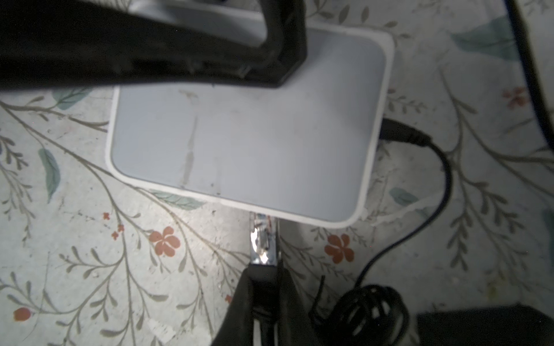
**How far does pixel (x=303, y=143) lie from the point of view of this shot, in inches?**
2.9 inches.

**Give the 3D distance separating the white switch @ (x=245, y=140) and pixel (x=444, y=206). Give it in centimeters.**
9.6 centimeters.

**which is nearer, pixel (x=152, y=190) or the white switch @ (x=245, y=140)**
The white switch @ (x=245, y=140).

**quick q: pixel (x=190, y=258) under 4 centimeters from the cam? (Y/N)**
N.

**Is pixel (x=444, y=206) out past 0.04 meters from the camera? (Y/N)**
Y.

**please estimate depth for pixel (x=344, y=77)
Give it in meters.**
0.073 meters.

